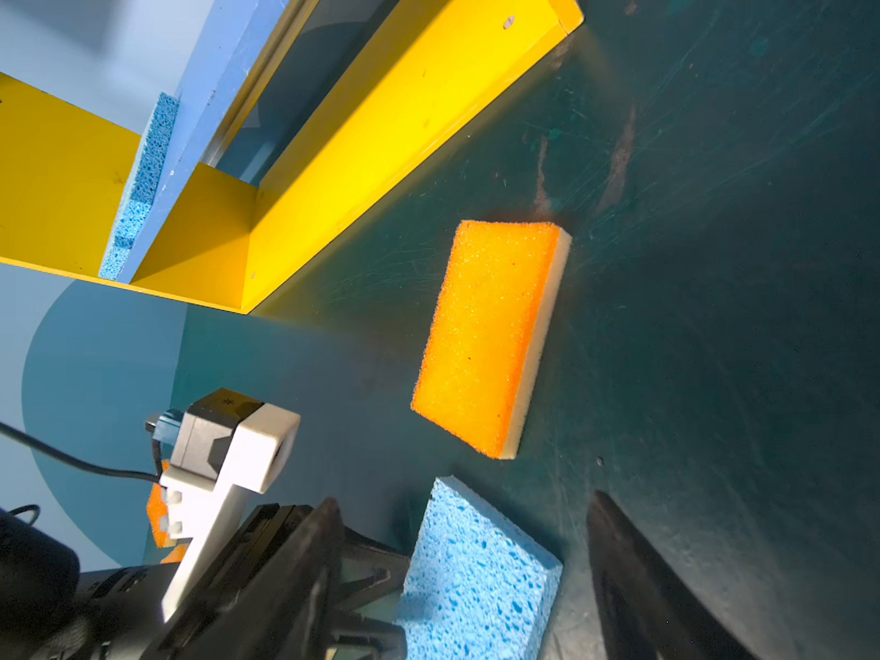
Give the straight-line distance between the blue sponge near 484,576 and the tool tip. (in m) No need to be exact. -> 0.12 metres
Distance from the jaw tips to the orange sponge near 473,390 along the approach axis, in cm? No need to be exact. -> 10 centimetres
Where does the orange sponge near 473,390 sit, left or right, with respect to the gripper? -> right
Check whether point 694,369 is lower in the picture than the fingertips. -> no
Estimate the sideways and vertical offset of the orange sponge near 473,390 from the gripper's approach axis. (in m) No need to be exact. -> 0.01 metres right, 0.04 metres down
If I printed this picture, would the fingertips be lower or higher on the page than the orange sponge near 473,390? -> lower
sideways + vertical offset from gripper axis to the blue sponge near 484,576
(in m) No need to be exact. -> 0.02 metres right, 0.11 metres down
